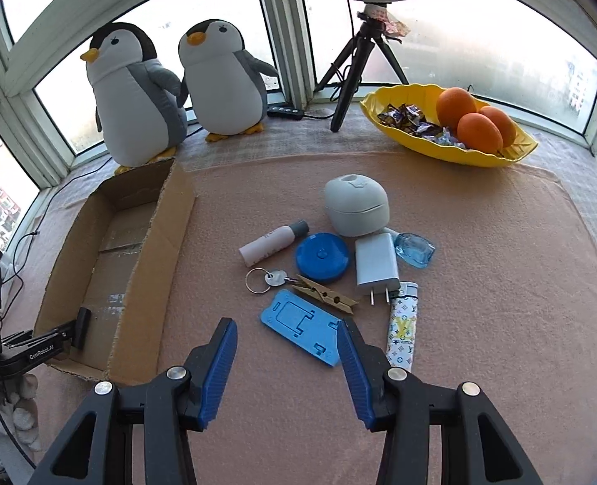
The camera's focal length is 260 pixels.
Question: Depth comparison between the spot at pixel (120, 192) and the spot at pixel (260, 421): which is farther?
[A] the spot at pixel (120, 192)
[B] the spot at pixel (260, 421)
Answer: A

Question: Can you tell if the spot at pixel (373, 56) is closer to the camera than the spot at pixel (453, 311)?
[A] Yes
[B] No
Answer: B

Question: What is the depth value of the spot at pixel (393, 186)?
[A] 28.9 centimetres
[B] 55.0 centimetres
Answer: A

Question: Find the distance between the spot at pixel (222, 249) and the camera.
[A] 70.9 centimetres
[B] 43.5 centimetres
[C] 115.6 centimetres
[D] 26.7 centimetres
Answer: D

Question: From where this photo was taken, how far away is the spot at pixel (258, 71)?
[A] 33.8 centimetres
[B] 22.6 centimetres
[C] 50.4 centimetres
Answer: A

Question: How far apart, point to point, are the spot at pixel (260, 421) and the spot at pixel (453, 311)?
[A] 19.0 centimetres
[B] 10.4 centimetres
[C] 5.7 centimetres
Answer: A

